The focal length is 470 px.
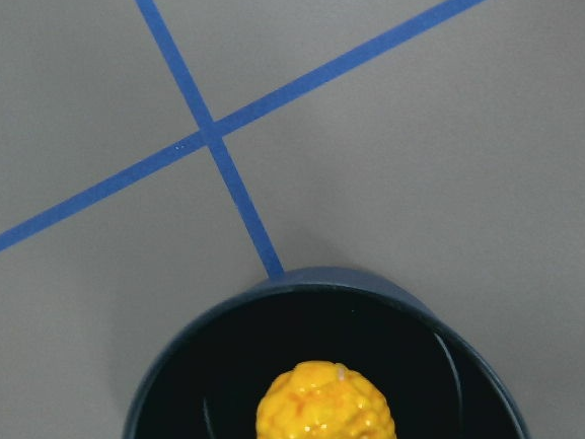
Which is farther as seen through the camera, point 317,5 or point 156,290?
point 156,290

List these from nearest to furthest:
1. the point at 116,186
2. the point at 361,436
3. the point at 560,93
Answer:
the point at 361,436 → the point at 560,93 → the point at 116,186

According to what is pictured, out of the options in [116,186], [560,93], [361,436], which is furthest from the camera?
[116,186]

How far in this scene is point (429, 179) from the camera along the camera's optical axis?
267 mm

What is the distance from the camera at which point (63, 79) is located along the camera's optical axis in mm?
289

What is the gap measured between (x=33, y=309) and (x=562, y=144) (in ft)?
1.09

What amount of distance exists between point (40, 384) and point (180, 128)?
0.19 meters

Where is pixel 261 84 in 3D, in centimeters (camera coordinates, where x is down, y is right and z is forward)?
(-8.0, -1.9, 27.5)

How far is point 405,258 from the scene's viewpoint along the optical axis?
0.889ft

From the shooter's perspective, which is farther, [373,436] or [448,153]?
[448,153]

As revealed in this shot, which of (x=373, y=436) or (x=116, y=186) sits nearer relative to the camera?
(x=373, y=436)

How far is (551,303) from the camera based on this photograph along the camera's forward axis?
0.863ft

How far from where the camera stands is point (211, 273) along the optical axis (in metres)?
0.28

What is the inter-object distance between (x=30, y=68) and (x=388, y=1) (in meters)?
0.22

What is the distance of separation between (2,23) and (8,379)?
0.23 m

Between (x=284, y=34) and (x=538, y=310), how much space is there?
21.4 cm

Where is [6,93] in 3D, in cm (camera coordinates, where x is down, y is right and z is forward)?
(-8.0, -18.2, 29.4)

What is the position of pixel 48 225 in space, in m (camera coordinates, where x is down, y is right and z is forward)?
(0.004, -0.155, 0.296)

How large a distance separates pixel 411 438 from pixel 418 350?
0.05m

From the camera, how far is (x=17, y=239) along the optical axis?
29.9cm

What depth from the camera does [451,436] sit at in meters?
0.26

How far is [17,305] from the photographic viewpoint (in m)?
0.30

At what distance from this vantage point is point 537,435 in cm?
26.8
